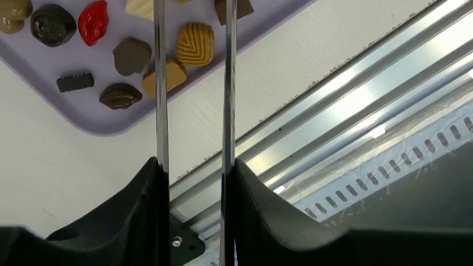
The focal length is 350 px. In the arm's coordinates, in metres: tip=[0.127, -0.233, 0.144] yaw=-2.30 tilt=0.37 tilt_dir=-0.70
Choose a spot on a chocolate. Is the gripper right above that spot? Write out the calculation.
Chocolate: at (195, 41)
Where the gripper would land: (198, 67)
Gap right in the image ≈ -0.003 m
Gap up in the image ≈ 0.021 m
Image right, in the arm's axes = (cos(yaw), sin(yaw)) = (cos(-2.30), sin(-2.30)) = (-0.666, -0.746)
Image up, in the arm's axes = (-sin(yaw), cos(yaw)) = (0.746, -0.666)
Move = gap right × image right + gap up × image up = -0.003 × (-0.666, -0.746) + 0.021 × (0.746, -0.666) = (0.018, -0.012) m
Target = tip + move = (0.127, -0.233) + (0.018, -0.012) = (0.145, -0.245) m
Distance to move = √(0.018² + (-0.012)²) = 0.022 m
Lined up (within 0.02 m)? 0.022 ≥ 0.02, so no
